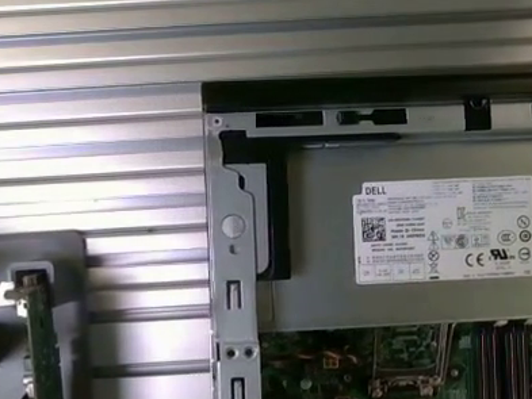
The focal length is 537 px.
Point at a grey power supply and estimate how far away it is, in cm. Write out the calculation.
Location: (416, 249)
Endpoints: (408, 143), (417, 322)
Span in the image = √((417 - 408)² + (322 - 143)²) = 179 px
Physical span ≈ 7.5 cm
Depth = focal length × physical span / span in the image = 537 × 7.5 / 179 = 22.5 cm
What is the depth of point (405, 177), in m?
0.223
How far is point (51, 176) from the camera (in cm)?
37.6
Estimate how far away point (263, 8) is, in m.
0.372
